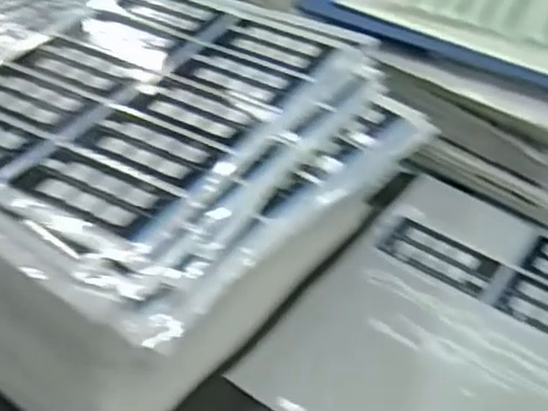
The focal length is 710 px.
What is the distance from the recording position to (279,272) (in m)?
0.434

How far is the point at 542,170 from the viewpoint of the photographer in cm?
55.0

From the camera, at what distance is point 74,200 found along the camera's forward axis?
1.284 feet

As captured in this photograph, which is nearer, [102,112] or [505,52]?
[102,112]

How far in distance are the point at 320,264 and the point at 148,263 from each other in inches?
6.69

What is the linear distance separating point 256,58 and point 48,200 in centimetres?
20.1

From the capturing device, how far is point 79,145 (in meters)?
0.431

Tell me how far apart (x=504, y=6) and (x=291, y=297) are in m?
0.335

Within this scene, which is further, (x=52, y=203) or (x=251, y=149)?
(x=251, y=149)

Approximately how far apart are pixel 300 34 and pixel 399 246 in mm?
180

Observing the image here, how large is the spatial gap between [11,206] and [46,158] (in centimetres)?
4.6

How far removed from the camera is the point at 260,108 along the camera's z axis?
1.558 ft

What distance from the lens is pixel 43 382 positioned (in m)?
0.391

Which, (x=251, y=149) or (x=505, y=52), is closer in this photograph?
(x=251, y=149)

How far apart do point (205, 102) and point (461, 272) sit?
221 millimetres

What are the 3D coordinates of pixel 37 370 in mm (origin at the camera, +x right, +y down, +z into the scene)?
(-131, 92, 393)

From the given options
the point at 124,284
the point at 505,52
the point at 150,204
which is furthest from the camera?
the point at 505,52

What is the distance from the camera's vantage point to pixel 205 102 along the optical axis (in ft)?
1.561

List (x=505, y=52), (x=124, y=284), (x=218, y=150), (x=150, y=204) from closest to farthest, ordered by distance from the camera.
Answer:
(x=124, y=284) < (x=150, y=204) < (x=218, y=150) < (x=505, y=52)

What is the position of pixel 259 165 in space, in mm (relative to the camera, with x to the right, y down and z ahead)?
(-9, -23, 434)

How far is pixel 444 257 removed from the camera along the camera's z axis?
530 mm

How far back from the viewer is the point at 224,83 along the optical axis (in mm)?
496

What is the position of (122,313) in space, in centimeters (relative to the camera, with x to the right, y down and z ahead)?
(-7.4, 5.3, 34.7)
